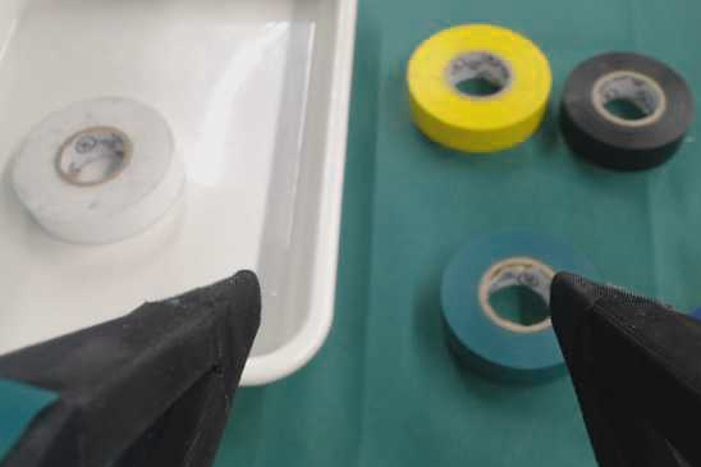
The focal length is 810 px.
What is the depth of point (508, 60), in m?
0.429
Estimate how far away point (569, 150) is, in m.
0.419
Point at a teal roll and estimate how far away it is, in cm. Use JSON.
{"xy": [507, 351], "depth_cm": 33.7}
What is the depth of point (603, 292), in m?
0.144
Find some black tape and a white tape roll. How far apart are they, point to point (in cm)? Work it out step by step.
Black tape: at (612, 142), depth ≈ 39.8 cm
White tape roll: at (97, 175), depth ≈ 40.0 cm
Offset across the image ≈ 25.3 cm
Depth offset = 40.0 − 39.8 = 0.2 cm
Straight-line distance = √(offset across the image² + depth offset²) = √(25.3² + 0.2²) = 25.3 cm
